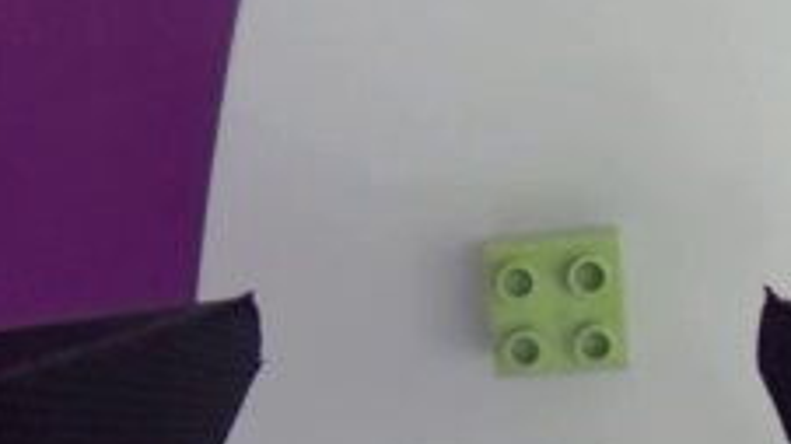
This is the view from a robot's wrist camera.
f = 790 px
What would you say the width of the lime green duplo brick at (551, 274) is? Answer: ~3.1 cm
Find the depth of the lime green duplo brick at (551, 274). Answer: ~18.5 cm
